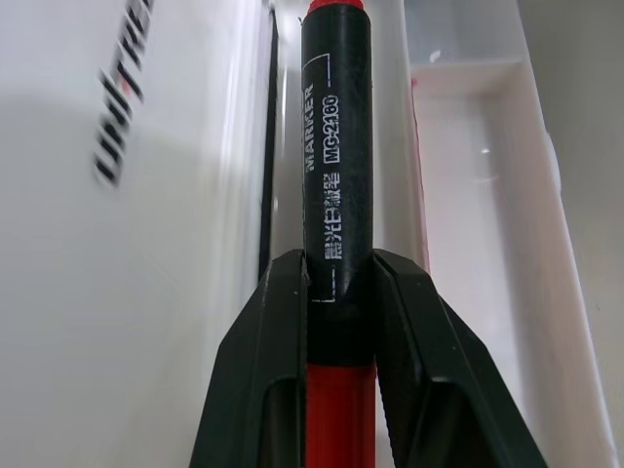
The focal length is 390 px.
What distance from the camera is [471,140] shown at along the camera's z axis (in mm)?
125

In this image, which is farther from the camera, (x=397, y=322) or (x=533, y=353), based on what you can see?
(x=533, y=353)

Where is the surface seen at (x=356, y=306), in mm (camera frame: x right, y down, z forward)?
(10, 16, 89)

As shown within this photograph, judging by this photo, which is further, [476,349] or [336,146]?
[336,146]

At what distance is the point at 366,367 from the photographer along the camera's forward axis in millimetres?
90

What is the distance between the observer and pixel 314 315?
8.9 centimetres

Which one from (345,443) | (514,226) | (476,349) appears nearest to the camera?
(476,349)

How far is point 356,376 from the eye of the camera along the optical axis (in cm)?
8.8

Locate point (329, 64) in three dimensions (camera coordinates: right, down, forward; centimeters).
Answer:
(0.4, -4.2, 9.4)

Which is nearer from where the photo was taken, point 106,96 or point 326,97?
point 106,96

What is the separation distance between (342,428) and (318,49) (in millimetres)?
92

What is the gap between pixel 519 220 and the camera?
11.8 centimetres

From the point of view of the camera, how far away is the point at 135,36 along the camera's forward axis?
0.260 ft

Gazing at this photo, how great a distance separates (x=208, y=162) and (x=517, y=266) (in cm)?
9.5

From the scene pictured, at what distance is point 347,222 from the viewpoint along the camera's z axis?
0.091 m

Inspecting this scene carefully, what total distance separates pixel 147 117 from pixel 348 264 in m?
0.055

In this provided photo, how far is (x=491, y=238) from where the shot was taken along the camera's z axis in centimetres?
11.7

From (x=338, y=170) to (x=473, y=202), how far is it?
53mm

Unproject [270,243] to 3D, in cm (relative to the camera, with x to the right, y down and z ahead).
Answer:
(-1.3, 0.2, 11.9)

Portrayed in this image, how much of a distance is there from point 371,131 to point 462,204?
0.042 metres

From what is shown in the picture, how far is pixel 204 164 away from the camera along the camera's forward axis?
0.338 feet

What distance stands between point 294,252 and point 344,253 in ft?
0.045

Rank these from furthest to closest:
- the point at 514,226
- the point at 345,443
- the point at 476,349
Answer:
the point at 514,226
the point at 345,443
the point at 476,349
